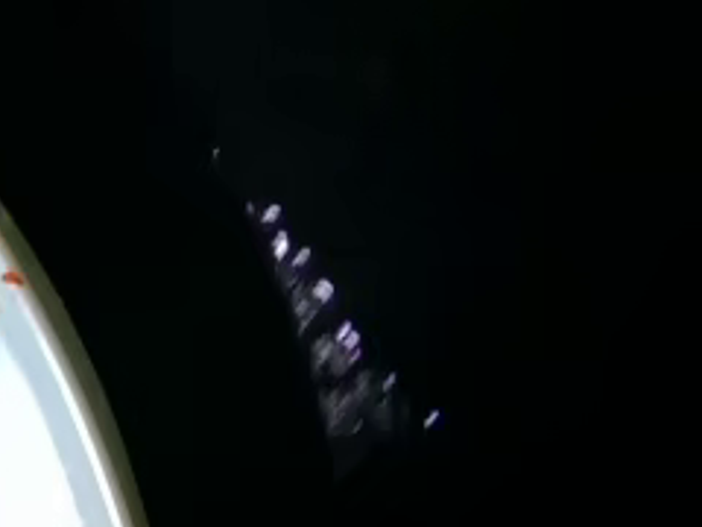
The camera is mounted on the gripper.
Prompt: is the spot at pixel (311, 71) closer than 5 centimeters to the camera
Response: No.

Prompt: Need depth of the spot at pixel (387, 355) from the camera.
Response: About 9.1 centimeters.

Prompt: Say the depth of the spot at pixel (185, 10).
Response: About 8.9 centimeters.

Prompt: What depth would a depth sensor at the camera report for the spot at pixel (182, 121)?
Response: About 9.0 centimeters.

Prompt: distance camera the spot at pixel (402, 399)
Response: About 9.1 centimeters.

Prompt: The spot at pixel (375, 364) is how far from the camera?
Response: About 9.1 centimeters.

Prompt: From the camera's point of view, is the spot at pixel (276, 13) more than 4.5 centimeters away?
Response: Yes.

